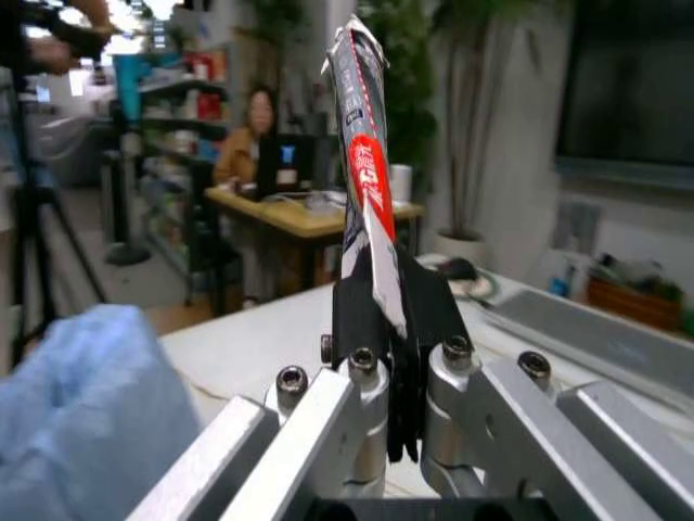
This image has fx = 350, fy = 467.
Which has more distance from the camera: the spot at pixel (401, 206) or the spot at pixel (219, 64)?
The spot at pixel (219, 64)
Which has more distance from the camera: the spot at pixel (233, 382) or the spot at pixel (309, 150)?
The spot at pixel (309, 150)
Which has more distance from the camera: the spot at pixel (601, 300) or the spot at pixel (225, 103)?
The spot at pixel (225, 103)
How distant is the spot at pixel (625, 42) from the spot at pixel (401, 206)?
131 cm
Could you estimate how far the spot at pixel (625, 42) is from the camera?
179 cm
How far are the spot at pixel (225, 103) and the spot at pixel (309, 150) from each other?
128 cm
